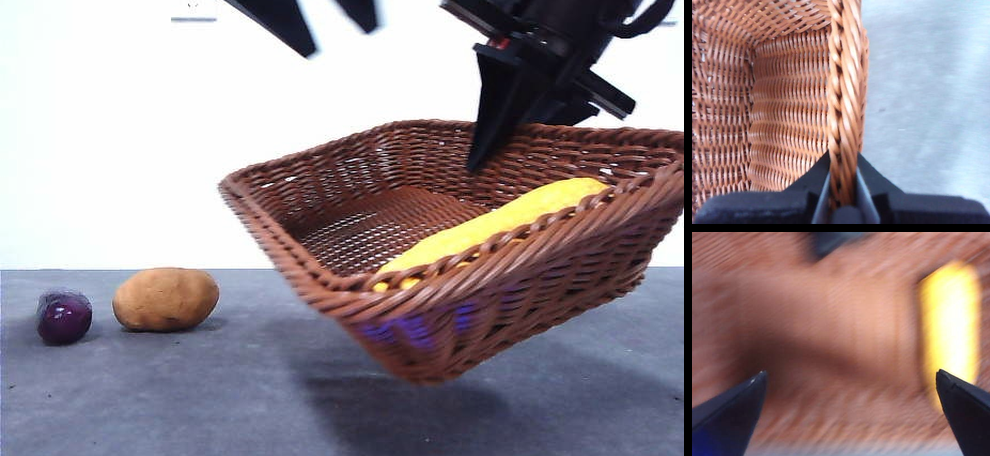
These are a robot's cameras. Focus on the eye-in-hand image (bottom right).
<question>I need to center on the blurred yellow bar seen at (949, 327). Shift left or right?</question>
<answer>Right</answer>
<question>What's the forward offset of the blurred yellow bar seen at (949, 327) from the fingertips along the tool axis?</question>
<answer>10.6 cm</answer>
